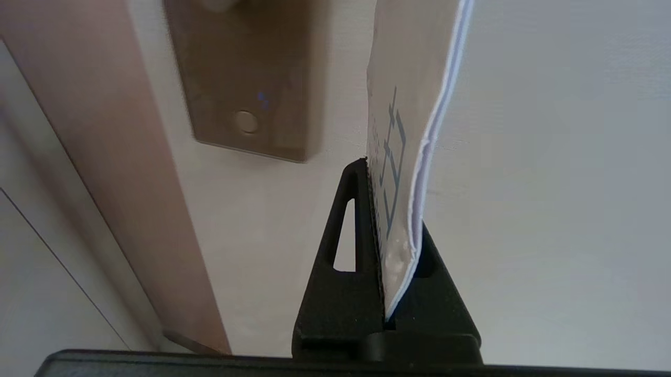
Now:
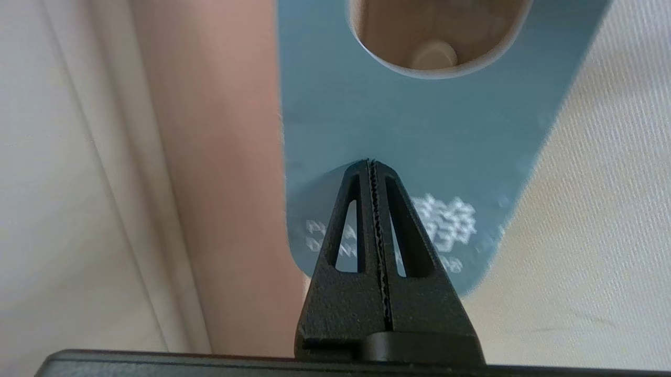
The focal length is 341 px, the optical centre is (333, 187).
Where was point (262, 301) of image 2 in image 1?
[180, 233]
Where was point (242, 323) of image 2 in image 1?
[166, 258]
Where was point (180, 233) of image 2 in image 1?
[75, 174]
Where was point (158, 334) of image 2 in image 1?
[73, 279]
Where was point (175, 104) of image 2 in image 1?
[22, 20]
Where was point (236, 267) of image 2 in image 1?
[145, 203]
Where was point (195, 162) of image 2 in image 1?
[70, 92]
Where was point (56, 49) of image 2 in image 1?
out of view
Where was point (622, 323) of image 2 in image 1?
[447, 194]
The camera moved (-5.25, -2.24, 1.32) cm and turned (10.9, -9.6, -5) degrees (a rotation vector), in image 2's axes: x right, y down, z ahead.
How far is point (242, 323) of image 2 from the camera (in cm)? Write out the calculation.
In image 1: (166, 258)
Lens distortion: small
With the camera's turn undone = (166, 258) rotated by (-10.9, 9.6, 5) degrees = (217, 309)
Parallax in x = 217 − 242 = -25 px
Pixels from centre = 217 − 333 = -116 px
Depth = (focal length × move right − pixels from centre × move ahead) ÷ parallax = (341 × (-5.25) − (-116) × 1.32) ÷ (-25) = (-1790.25 − (-153.12)) ÷ (-25) = -1637.13 ÷ (-25) = 65.5 cm
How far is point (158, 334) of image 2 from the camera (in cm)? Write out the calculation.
In image 1: (73, 279)
Lens distortion: small
With the camera's turn undone = (73, 279) rotated by (-10.9, 9.6, 5) degrees = (132, 318)
Parallax in x = 132 − 158 = -26 px
Pixels from centre = 132 − 333 = -201 px
Depth = (focal length × move right − pixels from centre × move ahead) ÷ parallax = (341 × (-5.25) − (-201) × 1.32) ÷ (-26) = (-1790.25 − (-265.32)) ÷ (-26) = -1524.93 ÷ (-26) = 58.7 cm
